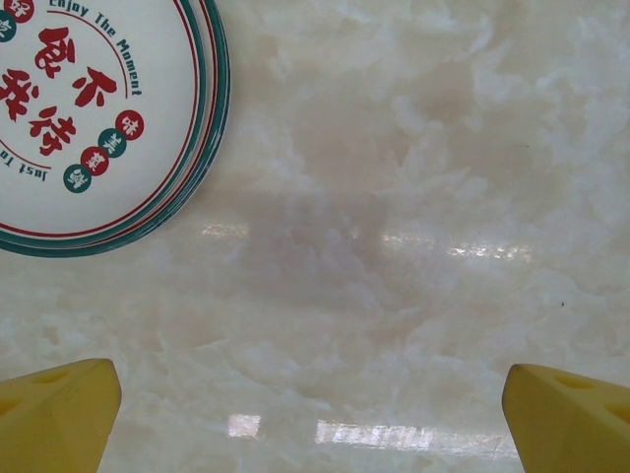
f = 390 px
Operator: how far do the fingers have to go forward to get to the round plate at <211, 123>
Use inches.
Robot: ~5.7in.
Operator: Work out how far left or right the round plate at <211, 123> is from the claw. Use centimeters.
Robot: Left by 5.4cm.
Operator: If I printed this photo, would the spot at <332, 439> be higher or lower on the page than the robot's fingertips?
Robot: Lower.
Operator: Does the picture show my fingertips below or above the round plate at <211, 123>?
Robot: Below.
